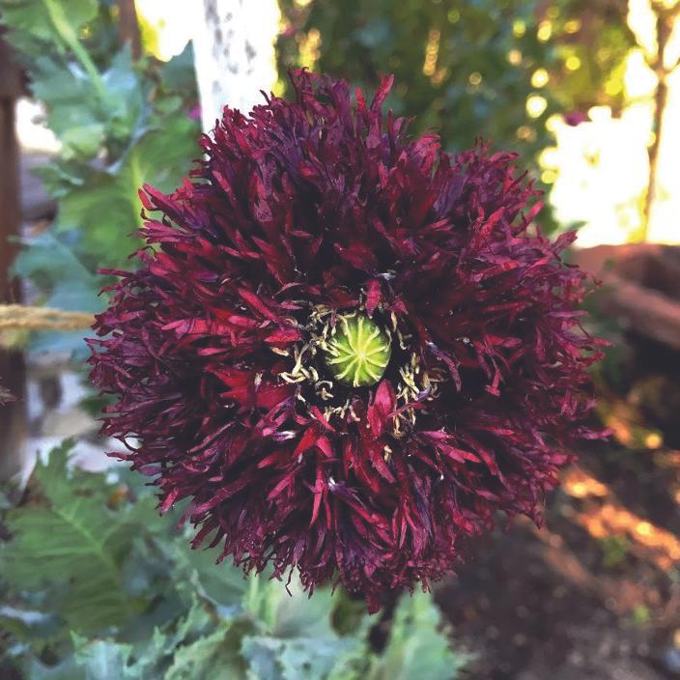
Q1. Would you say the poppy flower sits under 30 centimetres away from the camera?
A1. Yes.

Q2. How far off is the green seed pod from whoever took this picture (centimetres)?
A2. 21.1

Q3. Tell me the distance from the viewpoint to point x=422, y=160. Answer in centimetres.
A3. 21.3

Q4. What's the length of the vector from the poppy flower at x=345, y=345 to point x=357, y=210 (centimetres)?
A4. 2.8

